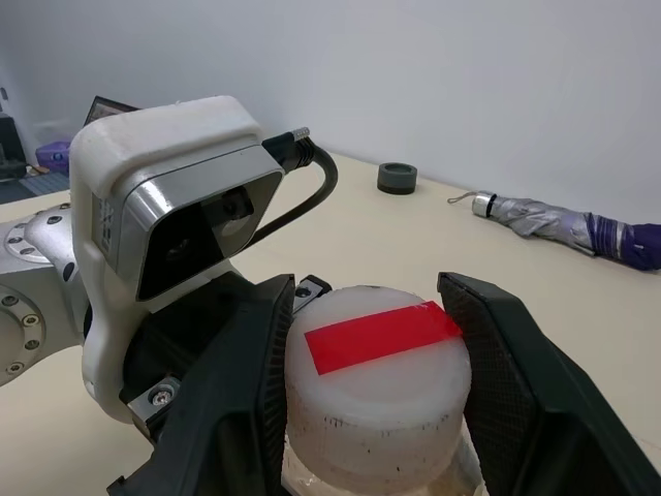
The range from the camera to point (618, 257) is 19.7 inches.
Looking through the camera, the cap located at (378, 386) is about 3.0 inches away.
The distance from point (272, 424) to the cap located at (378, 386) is 0.8 inches.
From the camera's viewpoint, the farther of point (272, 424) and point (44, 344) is point (44, 344).
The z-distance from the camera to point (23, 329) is 6.7 inches.
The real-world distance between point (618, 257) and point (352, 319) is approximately 21.5 inches.
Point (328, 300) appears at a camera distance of 3.8 inches.
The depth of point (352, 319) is 3.5 inches.
